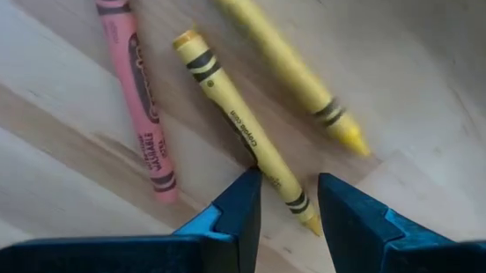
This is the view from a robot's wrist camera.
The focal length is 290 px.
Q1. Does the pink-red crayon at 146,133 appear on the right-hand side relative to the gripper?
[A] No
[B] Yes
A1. A

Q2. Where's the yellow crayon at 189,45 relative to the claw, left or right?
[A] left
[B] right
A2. A

